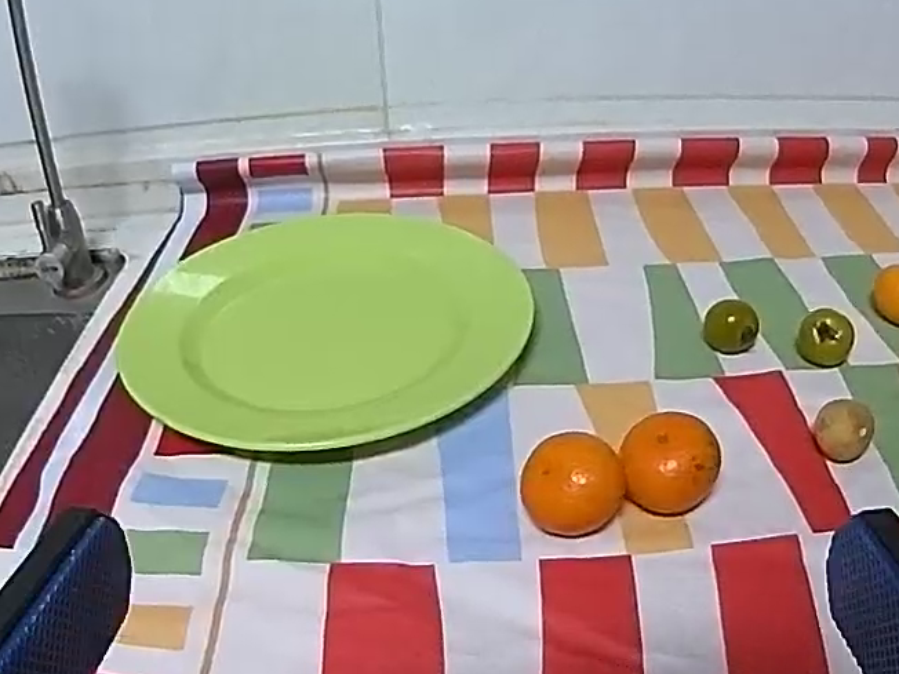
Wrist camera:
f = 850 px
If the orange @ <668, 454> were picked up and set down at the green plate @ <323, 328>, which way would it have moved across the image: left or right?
Left.
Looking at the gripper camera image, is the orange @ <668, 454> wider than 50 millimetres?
No.
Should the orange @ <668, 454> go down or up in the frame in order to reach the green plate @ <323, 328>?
Up.
